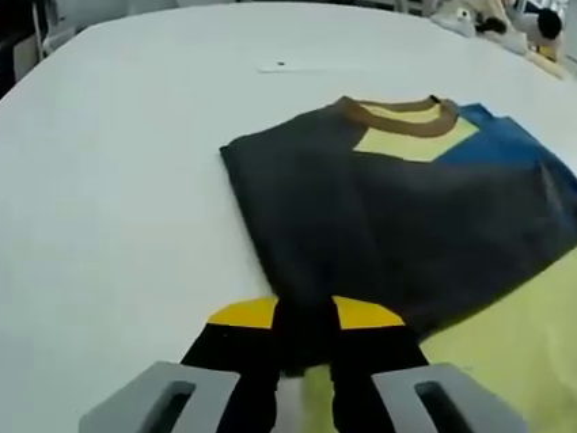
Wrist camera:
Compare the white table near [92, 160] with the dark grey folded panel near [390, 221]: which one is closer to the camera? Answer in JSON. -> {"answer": "dark grey folded panel"}
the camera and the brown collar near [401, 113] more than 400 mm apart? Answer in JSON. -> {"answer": false}
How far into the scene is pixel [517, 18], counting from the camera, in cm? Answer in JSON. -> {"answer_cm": 131.8}
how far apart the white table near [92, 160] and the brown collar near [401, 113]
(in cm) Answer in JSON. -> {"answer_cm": 27.4}
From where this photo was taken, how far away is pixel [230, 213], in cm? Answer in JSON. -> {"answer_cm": 16.3}
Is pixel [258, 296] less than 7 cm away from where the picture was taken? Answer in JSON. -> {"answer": false}
